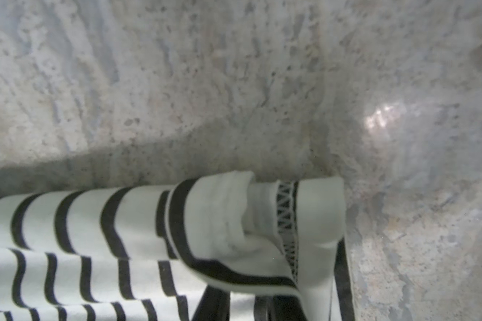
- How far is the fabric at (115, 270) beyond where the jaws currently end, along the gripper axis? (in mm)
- 5mm
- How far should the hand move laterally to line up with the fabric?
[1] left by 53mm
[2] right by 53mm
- [1]
